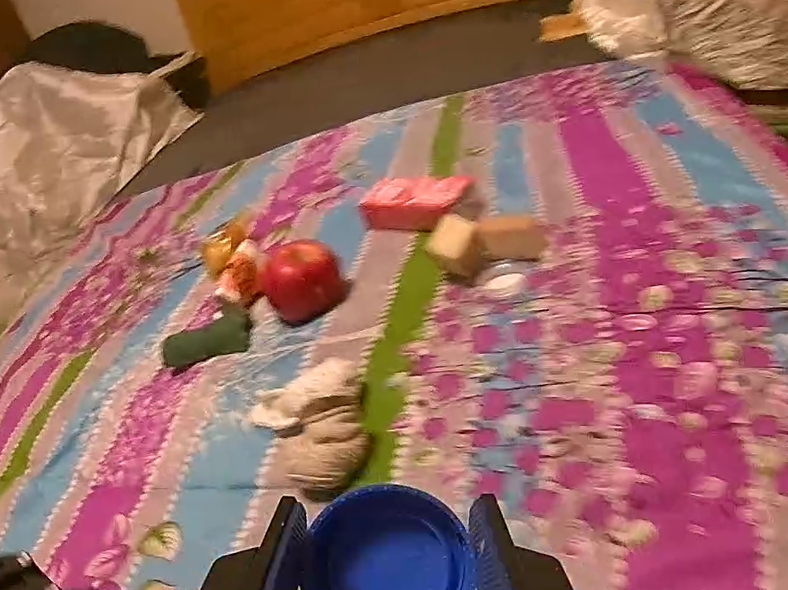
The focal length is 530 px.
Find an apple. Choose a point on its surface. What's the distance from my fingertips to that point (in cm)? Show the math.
Where the fingertips would meet: pixel (392, 519), depth: about 12.9 cm
Apple: pixel (299, 280), depth: about 47.9 cm
Forward = object depth - fingertip depth = 47.9 - 12.9 = 35.0 cm
Right of the fingertips: about -8.3 cm
Down from the fingertips: about -12.3 cm
Distance = sqrt(forward^2 + right^2 + down^2) = sqrt(35.0^2 + (-8.3)^2 + (-12.3)^2) = 38.0 cm
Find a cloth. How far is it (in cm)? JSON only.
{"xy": [719, 458], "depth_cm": 25.0}
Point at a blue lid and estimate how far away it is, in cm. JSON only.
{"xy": [389, 559], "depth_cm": 11.2}
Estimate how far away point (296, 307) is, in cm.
48.9
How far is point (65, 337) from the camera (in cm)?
70.8
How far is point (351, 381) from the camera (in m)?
0.369
